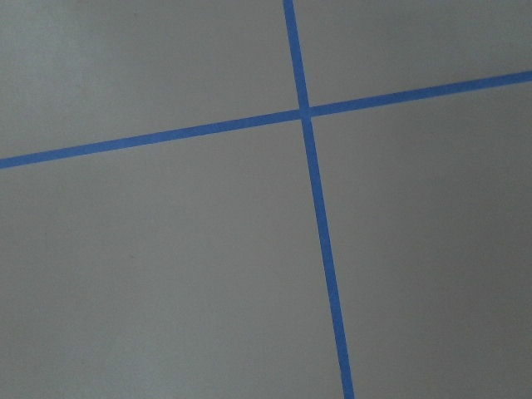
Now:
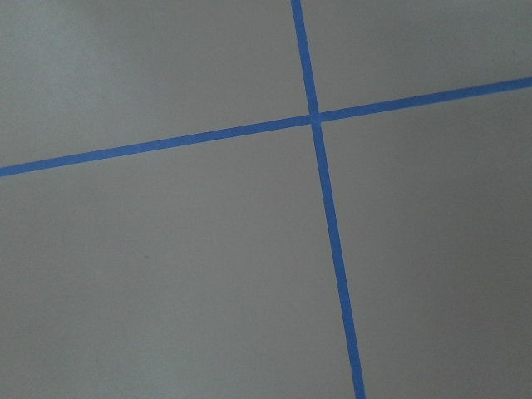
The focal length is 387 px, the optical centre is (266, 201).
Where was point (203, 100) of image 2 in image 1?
[191, 95]
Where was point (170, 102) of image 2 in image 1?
[158, 97]
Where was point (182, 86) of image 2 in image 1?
[170, 80]
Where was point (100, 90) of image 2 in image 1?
[88, 84]
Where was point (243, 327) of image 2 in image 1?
[231, 326]
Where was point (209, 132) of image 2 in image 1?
[197, 127]
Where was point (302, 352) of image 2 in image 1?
[291, 351]
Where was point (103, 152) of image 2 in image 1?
[91, 147]
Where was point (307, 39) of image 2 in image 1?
[298, 32]
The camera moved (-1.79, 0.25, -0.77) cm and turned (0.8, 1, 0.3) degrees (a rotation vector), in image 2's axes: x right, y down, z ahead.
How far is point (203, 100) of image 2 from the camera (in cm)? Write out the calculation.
In image 1: (191, 95)
Lens distortion: small
With the camera's turn undone = (191, 95) rotated by (-0.8, -1, -0.3) degrees = (184, 101)
Disparity in x = 184 - 203 = -19 px
Pixels from centre = 184 - 266 = -82 px
Depth = (focal length * move right - pixels from centre * move ahead) / disparity = (387 * (-1.79) - (-82) * (-0.77)) / (-19) = (-692.73 - 63.14) / (-19) = -755.87 / (-19) = 39.8 cm
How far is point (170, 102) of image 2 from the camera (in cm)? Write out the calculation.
In image 1: (158, 97)
Lens distortion: small
With the camera's turn undone = (158, 97) rotated by (-0.8, -1, -0.3) degrees = (151, 103)
Disparity in x = 151 - 170 = -19 px
Pixels from centre = 151 - 266 = -115 px
Depth = (focal length * move right - pixels from centre * move ahead) / disparity = (387 * (-1.79) - (-115) * (-0.77)) / (-19) = (-692.73 - 88.55) / (-19) = -781.28 / (-19) = 41.1 cm
